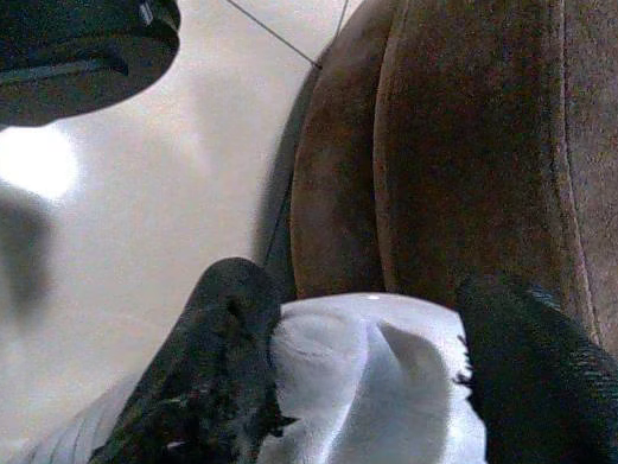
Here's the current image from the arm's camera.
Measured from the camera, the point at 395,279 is 34.5 cm away.
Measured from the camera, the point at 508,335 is 7.5 cm away.
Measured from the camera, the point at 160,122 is 46.5 cm away.
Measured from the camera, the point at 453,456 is 8.6 cm away.
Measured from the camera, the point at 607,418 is 5.6 cm away.
